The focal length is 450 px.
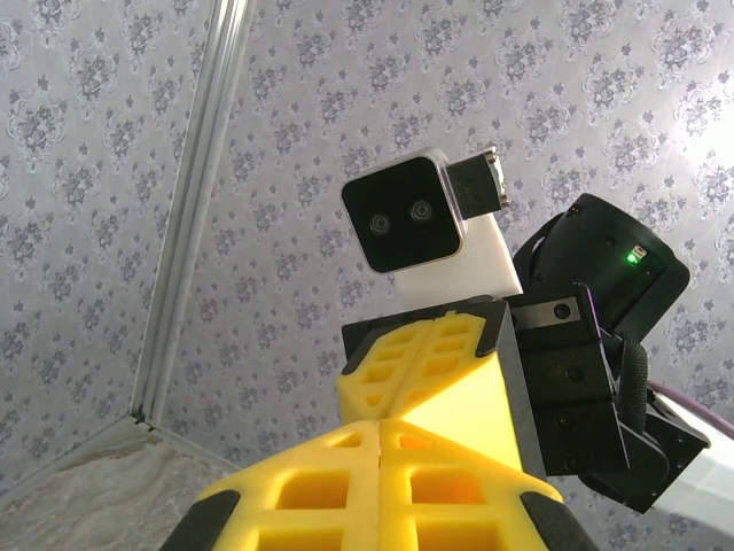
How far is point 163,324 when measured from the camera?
79.4 centimetres

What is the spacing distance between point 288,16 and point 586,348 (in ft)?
2.186

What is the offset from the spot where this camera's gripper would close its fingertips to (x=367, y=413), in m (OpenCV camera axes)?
(-0.003, -0.001, 0.018)

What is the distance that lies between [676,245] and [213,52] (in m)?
0.702

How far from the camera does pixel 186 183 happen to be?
2.362 ft

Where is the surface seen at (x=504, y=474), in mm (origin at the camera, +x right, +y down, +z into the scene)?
(20, 30, 68)

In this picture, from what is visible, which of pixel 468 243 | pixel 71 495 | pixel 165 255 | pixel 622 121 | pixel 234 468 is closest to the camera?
pixel 468 243

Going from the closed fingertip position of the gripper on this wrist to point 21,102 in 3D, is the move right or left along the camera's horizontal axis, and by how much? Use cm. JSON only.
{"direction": "left", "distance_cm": 35.6}

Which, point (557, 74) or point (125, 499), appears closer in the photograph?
point (557, 74)

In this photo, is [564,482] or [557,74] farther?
[564,482]

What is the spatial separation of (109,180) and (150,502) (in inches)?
18.34

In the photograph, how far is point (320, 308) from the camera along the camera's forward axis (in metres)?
0.736

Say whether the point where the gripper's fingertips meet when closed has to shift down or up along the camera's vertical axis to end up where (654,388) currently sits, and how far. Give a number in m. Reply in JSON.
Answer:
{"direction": "down", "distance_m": 0.040}

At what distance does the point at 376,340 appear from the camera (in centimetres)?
15.8

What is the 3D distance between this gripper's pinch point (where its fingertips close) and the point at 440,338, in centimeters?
5.6

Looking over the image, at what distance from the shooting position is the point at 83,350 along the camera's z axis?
0.661 metres

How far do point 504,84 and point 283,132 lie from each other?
328 millimetres

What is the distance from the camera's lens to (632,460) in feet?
0.751

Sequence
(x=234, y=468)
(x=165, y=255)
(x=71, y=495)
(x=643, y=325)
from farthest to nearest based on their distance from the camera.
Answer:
(x=234, y=468), (x=165, y=255), (x=71, y=495), (x=643, y=325)

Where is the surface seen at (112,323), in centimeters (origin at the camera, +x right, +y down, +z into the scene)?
(-40.8, 7.4, 70.2)

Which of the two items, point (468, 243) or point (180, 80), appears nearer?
point (468, 243)

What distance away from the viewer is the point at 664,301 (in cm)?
23.5

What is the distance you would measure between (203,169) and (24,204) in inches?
10.62

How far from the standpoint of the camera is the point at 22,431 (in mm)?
610

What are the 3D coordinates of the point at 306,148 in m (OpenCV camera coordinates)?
(-0.100, -0.195, 0.687)

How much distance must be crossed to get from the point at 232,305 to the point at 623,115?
653 millimetres

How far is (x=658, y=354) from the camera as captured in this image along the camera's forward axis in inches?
24.32
